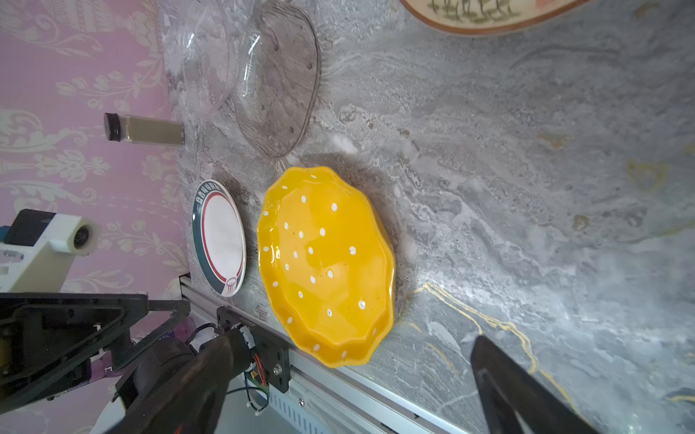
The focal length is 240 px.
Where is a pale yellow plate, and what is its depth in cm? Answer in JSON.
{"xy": [464, 17], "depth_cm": 14.9}
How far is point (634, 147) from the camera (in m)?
0.126
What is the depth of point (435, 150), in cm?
18.8
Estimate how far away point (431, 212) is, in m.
0.195
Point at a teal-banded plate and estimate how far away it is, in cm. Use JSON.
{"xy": [218, 229], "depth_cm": 42.3}
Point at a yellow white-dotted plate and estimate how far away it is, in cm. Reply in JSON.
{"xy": [327, 261], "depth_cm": 26.4}
